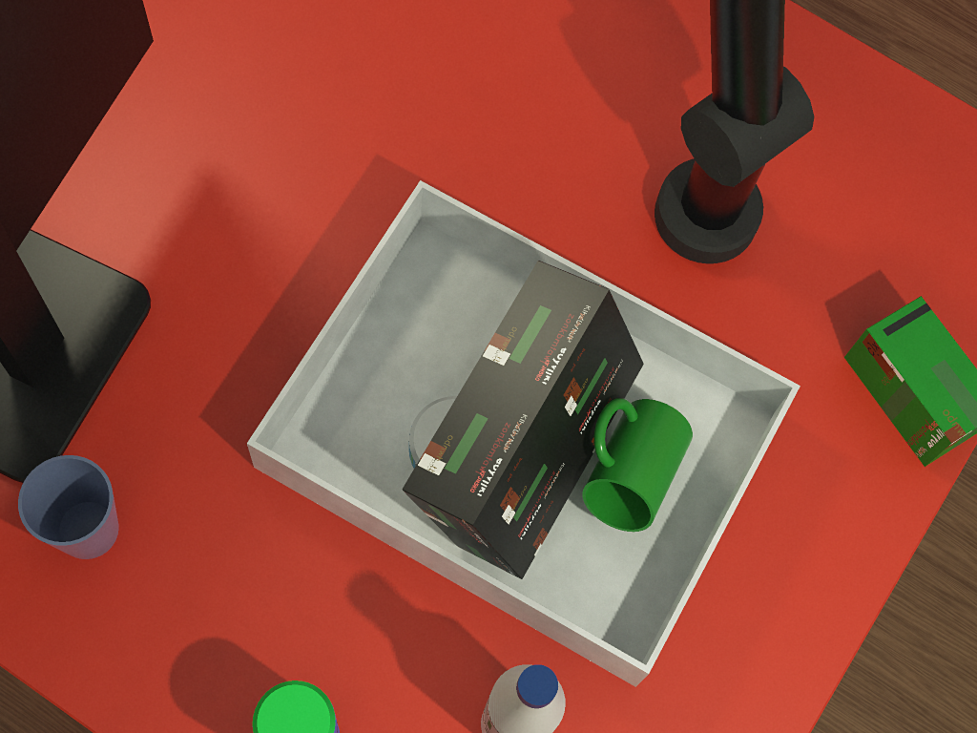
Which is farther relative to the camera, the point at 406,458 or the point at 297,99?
the point at 297,99

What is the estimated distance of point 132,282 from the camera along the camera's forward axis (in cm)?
147.4

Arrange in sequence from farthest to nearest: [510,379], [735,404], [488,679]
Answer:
[735,404] → [488,679] → [510,379]

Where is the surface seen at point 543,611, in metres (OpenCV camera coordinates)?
(0.047, 0.209, 1.323)

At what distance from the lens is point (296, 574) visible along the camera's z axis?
1397 mm

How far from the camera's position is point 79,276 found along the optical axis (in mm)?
1473

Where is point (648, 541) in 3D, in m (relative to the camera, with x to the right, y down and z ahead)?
(0.147, 0.161, 1.424)

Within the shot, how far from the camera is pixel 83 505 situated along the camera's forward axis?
1.403 m

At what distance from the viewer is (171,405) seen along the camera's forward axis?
1.445 meters

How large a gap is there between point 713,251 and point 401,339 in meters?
0.313

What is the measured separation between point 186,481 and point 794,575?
0.564m

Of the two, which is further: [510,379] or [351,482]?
[351,482]

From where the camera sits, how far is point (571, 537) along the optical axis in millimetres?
1421

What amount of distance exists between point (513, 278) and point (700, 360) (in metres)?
0.198

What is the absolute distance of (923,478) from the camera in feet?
4.801

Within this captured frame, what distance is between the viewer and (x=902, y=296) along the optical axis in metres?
1.527

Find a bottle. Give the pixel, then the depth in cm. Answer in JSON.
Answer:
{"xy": [525, 701], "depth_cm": 114.7}

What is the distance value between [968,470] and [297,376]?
1.299 metres
